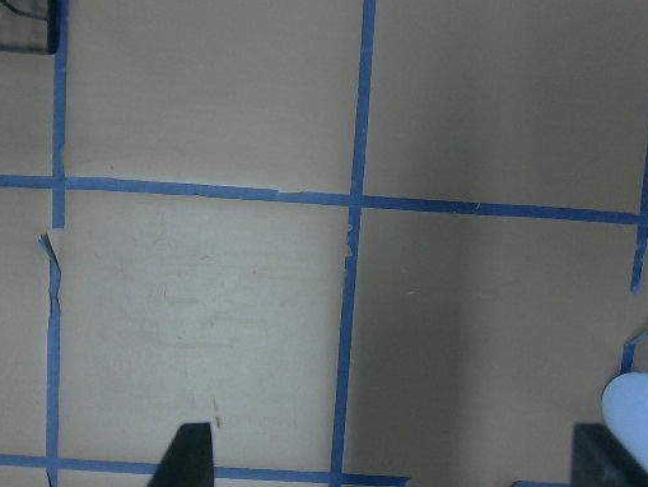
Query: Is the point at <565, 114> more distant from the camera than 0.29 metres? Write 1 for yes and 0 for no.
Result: 1
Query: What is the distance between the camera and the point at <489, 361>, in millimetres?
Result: Depth: 499 millimetres.
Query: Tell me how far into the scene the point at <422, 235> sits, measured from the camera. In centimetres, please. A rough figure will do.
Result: Estimated at 48 centimetres.
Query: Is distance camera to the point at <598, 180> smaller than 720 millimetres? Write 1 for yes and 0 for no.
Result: 1
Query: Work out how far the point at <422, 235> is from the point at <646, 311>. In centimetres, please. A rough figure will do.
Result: I get 20 centimetres.
